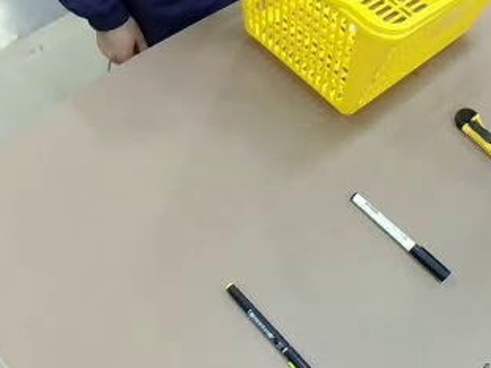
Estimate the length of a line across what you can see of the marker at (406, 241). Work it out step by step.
Physical span ≈ 13.6 cm
Edge pixels: (354, 194), (445, 277)
Span in pixels = sqrt((445 - 354)^2 + (277 - 194)^2) = 123 px
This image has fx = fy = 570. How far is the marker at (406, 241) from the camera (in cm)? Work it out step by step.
Depth = focal length * physical span / span in pixels = 570 * 13.6 / 123 = 63.0 cm
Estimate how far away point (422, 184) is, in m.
0.65
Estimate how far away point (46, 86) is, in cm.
173.7
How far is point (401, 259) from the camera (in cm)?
60.7
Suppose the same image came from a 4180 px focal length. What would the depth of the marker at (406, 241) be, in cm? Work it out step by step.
Depth = focal length * physical span / span in pixels = 4180 * 13.6 / 123 = 462.2 cm
